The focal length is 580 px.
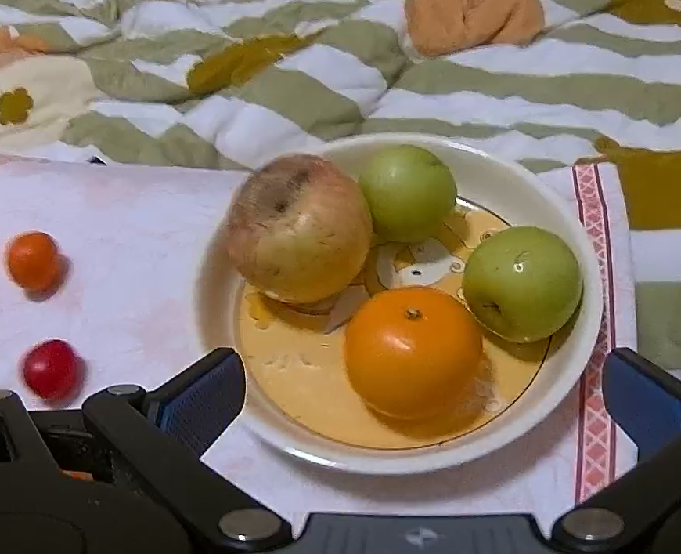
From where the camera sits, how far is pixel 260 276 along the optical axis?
268 millimetres

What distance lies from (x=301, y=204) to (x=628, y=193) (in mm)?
336

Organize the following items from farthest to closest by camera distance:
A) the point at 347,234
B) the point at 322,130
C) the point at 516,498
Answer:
the point at 322,130 → the point at 347,234 → the point at 516,498

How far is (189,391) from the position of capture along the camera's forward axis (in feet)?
0.356

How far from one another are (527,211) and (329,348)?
13.0 cm

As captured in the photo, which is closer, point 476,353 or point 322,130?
point 476,353

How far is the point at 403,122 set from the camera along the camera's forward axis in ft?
2.298

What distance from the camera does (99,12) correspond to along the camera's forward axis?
93.4 centimetres

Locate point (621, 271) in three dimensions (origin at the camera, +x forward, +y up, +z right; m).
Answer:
(0.295, 0.001, 0.153)

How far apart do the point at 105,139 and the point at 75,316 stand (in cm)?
48.0

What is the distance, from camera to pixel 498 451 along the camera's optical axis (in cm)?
24.8

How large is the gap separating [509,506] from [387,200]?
15.7cm

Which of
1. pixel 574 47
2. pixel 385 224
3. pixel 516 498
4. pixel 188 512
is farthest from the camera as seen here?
pixel 574 47

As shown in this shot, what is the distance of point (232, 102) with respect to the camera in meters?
0.665

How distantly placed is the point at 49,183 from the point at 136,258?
4.87 inches

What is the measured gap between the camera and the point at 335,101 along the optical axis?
0.688 meters

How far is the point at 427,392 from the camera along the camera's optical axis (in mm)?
231

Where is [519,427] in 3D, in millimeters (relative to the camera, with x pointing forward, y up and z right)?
(219, -60, 69)

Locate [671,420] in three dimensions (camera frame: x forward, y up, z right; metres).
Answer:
(0.093, -0.028, 0.059)

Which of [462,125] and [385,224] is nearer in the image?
[385,224]

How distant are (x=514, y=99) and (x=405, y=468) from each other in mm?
604

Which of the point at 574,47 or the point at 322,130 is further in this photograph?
the point at 574,47

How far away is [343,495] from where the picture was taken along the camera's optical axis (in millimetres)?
245
